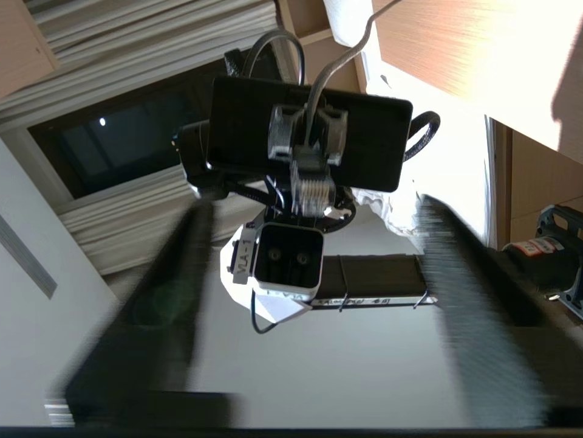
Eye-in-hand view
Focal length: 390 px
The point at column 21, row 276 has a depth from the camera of 211 cm.
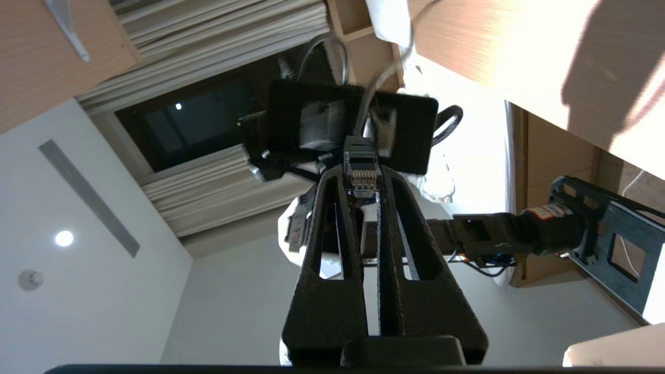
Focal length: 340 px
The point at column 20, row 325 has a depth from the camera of 150 cm.
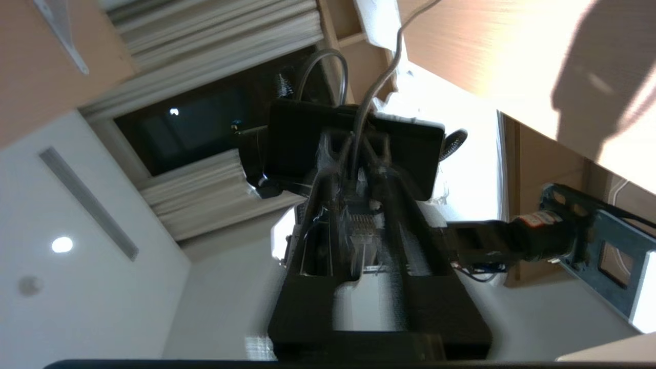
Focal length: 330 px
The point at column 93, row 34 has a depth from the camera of 84 cm.
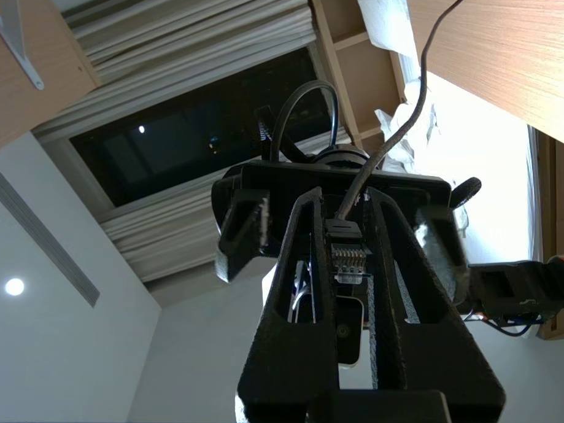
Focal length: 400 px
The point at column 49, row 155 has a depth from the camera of 265 cm.
